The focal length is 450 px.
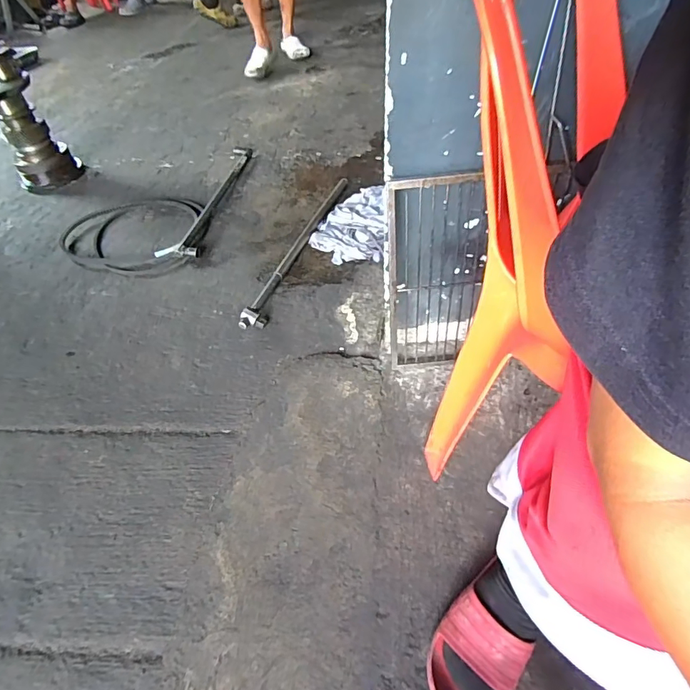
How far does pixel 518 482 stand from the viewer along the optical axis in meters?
0.406

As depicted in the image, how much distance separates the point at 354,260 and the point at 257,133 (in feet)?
3.037

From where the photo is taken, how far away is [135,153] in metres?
1.755

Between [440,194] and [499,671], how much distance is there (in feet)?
2.150

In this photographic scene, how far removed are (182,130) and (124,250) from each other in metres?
0.837

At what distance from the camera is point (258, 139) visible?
1741 millimetres

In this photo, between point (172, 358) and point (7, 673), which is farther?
point (172, 358)

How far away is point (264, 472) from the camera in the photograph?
0.862 m

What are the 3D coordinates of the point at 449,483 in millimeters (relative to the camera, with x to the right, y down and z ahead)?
(179, 237, 769)

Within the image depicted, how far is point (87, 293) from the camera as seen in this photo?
1.215 meters

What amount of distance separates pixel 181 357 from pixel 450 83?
0.808 meters

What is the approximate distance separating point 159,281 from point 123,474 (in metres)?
0.552

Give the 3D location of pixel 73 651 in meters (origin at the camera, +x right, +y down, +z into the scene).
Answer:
(-0.455, 0.514, 0.746)

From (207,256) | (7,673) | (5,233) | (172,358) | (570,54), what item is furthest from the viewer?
(5,233)

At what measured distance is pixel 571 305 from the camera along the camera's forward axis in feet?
0.620

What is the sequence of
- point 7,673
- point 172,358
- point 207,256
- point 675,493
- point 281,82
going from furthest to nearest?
point 281,82 → point 207,256 → point 172,358 → point 7,673 → point 675,493

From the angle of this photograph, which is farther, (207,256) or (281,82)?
(281,82)

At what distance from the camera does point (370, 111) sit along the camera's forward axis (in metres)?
1.832

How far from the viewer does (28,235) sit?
1.433 meters

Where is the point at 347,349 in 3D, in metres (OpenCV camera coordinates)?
(0.006, 0.010, 1.042)

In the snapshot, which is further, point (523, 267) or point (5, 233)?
point (5, 233)

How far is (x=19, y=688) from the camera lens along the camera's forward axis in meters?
0.717

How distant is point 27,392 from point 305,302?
0.688 meters
